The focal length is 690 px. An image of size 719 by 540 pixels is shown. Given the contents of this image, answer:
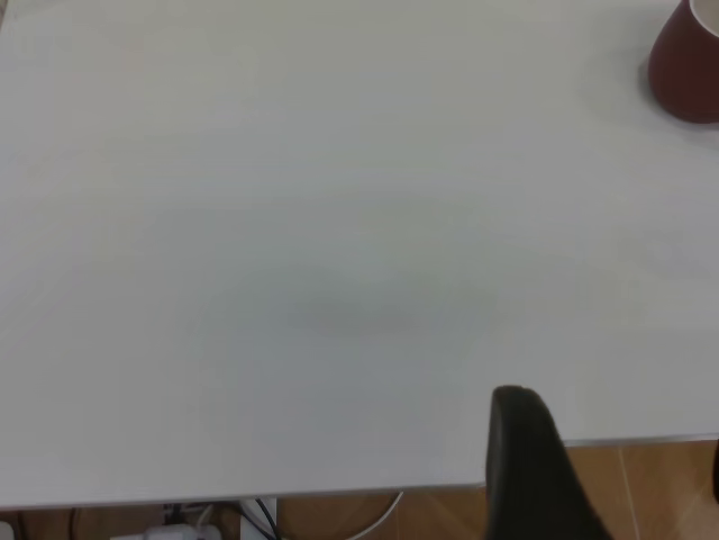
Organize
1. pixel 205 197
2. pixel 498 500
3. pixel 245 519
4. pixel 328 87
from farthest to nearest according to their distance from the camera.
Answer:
pixel 245 519, pixel 328 87, pixel 205 197, pixel 498 500

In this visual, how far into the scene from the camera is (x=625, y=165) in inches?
20.95

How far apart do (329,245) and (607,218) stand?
0.677ft

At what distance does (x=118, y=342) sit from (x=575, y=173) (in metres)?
0.359

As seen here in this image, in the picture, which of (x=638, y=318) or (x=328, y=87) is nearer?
(x=638, y=318)

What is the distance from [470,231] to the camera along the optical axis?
511mm

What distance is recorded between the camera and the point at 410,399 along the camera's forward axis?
45.8 cm

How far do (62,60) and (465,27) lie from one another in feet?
1.130

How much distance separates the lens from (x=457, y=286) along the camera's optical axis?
1.614 ft

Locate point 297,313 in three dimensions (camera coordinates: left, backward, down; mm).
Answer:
(50, -487, 25)

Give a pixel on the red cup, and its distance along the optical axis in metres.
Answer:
(688,62), 0.493 metres

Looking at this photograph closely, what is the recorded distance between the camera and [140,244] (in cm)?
51.3

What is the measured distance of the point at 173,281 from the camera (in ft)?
1.640

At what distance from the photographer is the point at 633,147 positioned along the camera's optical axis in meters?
0.539

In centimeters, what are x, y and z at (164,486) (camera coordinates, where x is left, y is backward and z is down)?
(12.9, -44.1, 13.3)

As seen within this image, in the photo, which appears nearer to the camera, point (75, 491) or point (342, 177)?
point (75, 491)

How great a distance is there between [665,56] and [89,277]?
0.454 meters

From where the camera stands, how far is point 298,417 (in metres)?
0.456
